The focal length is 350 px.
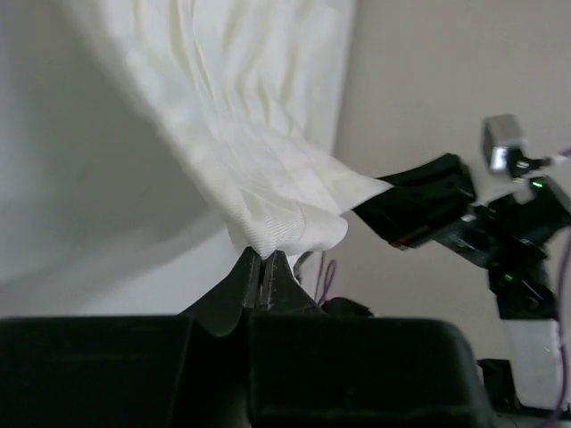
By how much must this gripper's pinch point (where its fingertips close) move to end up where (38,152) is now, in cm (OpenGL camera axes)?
(-10.5, 4.7, -1.0)

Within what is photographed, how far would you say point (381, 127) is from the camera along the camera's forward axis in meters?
0.77

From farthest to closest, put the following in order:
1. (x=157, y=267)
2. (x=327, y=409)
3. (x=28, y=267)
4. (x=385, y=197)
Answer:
(x=385, y=197), (x=157, y=267), (x=28, y=267), (x=327, y=409)

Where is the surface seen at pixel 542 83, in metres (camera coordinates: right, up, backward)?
(0.494, 0.251, -0.648)

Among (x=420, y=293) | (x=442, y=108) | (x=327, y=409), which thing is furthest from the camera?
(x=420, y=293)

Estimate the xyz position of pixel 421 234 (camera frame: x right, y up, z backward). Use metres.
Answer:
(0.151, -0.019, -0.370)

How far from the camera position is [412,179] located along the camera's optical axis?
0.36 meters

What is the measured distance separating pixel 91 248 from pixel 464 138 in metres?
0.73

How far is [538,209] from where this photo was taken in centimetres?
35.0

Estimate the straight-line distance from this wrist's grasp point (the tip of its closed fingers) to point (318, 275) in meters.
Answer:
0.76

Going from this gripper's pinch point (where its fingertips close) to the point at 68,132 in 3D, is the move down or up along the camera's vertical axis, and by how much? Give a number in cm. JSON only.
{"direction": "up", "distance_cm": 5.9}

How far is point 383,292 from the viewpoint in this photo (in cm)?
85.7

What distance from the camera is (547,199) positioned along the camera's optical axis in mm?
345

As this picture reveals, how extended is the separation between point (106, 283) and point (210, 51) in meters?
0.18

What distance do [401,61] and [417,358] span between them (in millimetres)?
809

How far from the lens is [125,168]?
21.1 cm

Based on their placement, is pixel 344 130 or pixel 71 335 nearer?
pixel 71 335

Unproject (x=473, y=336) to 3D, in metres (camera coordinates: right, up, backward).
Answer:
(0.449, -0.275, -0.800)

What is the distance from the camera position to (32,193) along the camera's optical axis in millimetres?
162

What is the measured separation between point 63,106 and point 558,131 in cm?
80.5

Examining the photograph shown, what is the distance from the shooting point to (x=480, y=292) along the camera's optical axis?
77.6 cm

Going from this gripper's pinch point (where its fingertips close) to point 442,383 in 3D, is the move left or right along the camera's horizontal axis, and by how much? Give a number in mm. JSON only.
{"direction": "right", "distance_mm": 19}

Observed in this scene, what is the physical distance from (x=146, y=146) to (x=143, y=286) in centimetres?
10.3

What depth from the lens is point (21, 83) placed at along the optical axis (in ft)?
0.48

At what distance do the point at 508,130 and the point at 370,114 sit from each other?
47.8cm

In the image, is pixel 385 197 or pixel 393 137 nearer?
pixel 385 197
